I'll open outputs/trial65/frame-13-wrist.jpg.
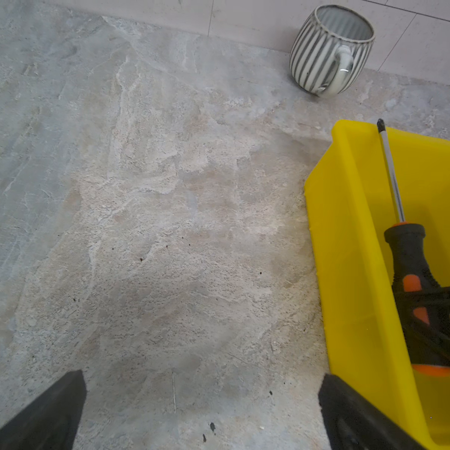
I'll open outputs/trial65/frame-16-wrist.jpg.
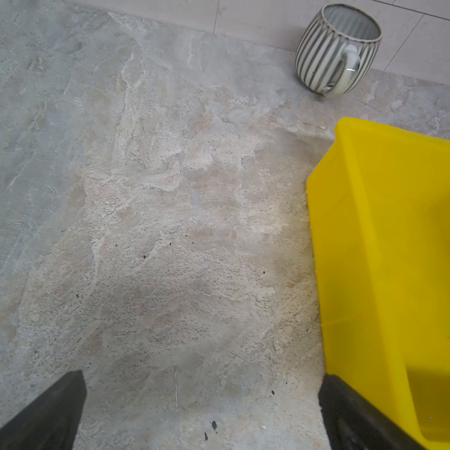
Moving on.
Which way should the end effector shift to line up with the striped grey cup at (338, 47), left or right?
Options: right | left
right
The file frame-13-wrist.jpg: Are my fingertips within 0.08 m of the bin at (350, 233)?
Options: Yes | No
No
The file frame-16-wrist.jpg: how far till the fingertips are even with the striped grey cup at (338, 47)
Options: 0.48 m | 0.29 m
0.29 m
